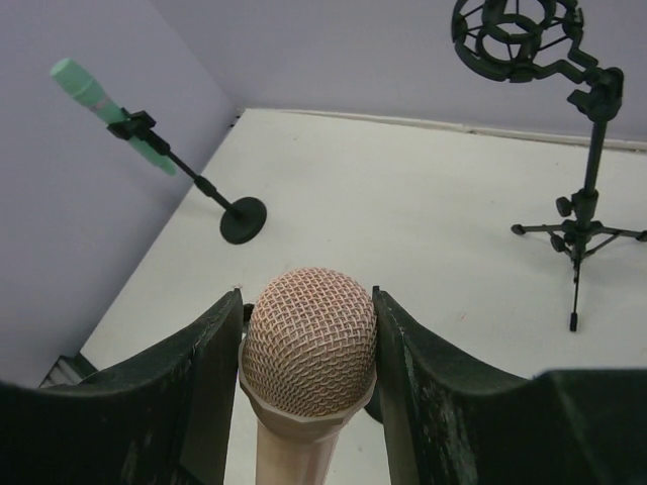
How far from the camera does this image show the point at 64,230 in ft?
2.69

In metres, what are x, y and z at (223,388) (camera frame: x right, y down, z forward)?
(-0.027, 0.038, 0.106)

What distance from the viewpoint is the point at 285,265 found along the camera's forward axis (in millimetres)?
735

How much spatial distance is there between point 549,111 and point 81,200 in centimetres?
89.8

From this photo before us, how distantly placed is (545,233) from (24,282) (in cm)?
94.7

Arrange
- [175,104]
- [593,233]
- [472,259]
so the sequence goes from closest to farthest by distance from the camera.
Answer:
[593,233] → [472,259] → [175,104]

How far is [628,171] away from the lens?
0.56m

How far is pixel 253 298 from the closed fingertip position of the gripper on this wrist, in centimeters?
60.0

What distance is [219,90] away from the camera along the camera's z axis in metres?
1.03

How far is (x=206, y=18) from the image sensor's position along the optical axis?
809mm

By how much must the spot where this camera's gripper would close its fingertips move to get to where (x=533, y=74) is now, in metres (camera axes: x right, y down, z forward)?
(0.165, -0.150, 0.151)

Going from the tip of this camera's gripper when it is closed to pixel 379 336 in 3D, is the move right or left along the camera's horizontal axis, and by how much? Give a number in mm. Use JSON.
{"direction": "right", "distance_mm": 22}

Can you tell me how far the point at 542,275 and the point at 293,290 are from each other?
1.688 ft

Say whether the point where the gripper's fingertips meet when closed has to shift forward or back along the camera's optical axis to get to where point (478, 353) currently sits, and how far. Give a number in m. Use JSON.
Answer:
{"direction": "forward", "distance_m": 0.378}

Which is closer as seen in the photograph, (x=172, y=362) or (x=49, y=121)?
(x=172, y=362)

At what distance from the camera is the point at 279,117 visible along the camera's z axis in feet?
3.14

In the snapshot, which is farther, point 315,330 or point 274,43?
point 274,43

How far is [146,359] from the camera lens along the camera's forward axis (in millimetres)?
85

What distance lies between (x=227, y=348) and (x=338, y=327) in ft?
0.10

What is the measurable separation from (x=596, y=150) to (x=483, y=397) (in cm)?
38.2

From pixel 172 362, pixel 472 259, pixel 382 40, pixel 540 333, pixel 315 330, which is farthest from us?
pixel 382 40

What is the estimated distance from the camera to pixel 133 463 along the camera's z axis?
61mm

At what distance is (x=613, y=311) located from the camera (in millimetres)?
483

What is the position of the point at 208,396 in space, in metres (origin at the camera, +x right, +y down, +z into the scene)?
(-0.027, 0.035, 0.092)

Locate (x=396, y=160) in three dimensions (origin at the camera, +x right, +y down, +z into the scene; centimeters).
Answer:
(13.2, -15.8, 74.2)

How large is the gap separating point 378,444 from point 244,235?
1.501 ft

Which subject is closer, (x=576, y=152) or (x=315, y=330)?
(x=315, y=330)
